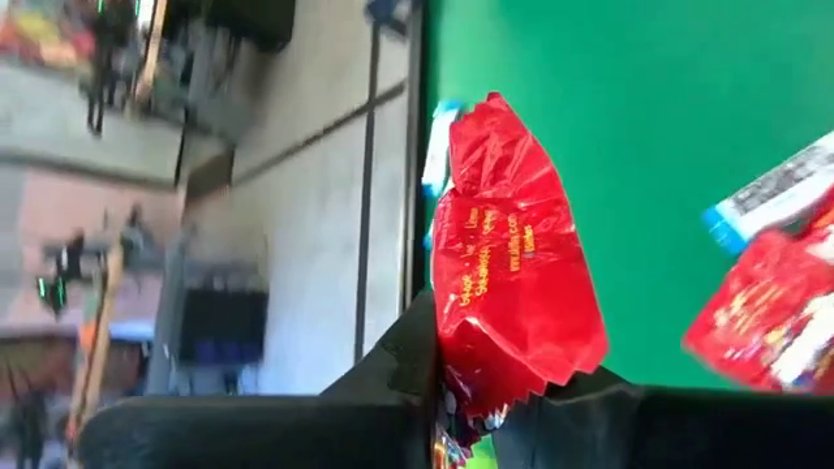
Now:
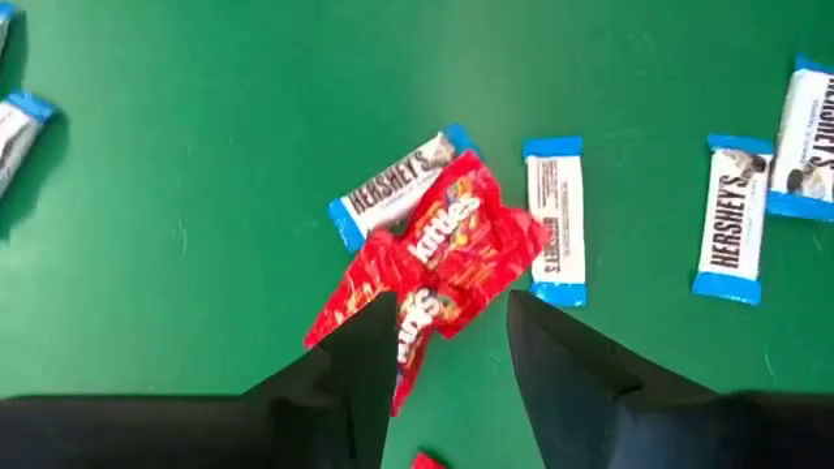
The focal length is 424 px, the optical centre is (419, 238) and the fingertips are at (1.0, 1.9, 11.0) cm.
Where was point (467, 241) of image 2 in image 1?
out of view
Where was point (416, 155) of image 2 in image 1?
[809, 152]
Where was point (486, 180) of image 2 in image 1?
out of view
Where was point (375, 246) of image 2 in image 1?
[763, 248]
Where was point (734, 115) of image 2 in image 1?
out of view
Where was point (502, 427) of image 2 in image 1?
out of view
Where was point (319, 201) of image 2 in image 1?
[693, 209]
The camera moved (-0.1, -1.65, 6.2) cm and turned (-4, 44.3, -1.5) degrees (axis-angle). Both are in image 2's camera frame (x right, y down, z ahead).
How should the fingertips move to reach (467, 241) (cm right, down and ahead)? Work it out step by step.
In image 1: out of view, so can't triangulate
Estimated depth ~ 23.4 cm
Right of the camera = (x - centre x) * depth / focal length = (467 - 419) * 23.4 / 424 = 2.6 cm
Down from the camera = (y - centre y) * depth / focal length = (241 - 238) * 23.4 / 424 = 0.2 cm
Offset = (right, down, depth) - fingertips = (2.6, 0.2, 23.4) - (1.0, 1.9, 11.0) = (1.6, -1.7, 12.4) cm
Between the fingers? no
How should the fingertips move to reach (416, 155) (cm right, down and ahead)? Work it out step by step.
In image 1: (809, 152)
Lens distortion: small
Corrected for the turn = (809, 152) rotated by (4, -44.3, 1.5) degrees = (410, 151)
Parallax in x = 410 - 416 = -6 px, too small to triangulate
Estimated depth ~ 24.6 cm
Right of the camera = (x - centre x) * depth / focal length = (416 - 419) * 24.6 / 424 = -0.2 cm
Down from the camera = (y - centre y) * depth / focal length = (155 - 238) * 24.6 / 424 = -4.8 cm
Offset = (right, down, depth) - fingertips = (-0.2, -4.8, 24.6) - (1.0, 1.9, 11.0) = (-1.2, -6.7, 13.6) cm
Between the fingers? no
